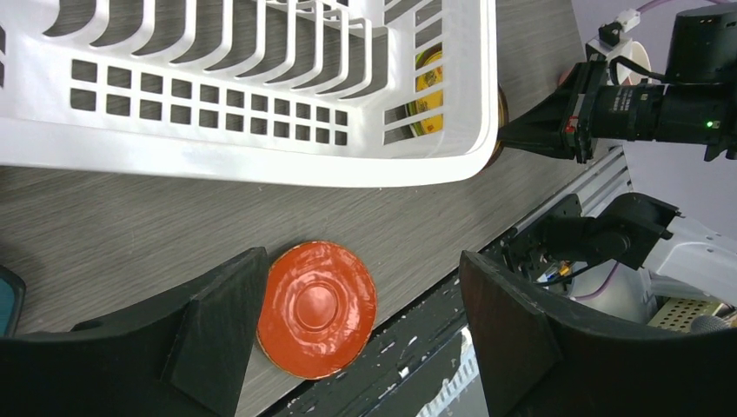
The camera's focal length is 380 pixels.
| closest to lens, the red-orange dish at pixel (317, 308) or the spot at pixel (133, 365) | spot at pixel (133, 365) |
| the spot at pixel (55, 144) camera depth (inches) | 5.4 |
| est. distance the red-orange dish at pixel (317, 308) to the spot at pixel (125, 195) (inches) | 6.9 |
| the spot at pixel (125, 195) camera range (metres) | 0.270 |
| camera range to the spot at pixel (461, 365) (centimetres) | 44.5 |
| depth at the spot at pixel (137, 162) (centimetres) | 15.0 |
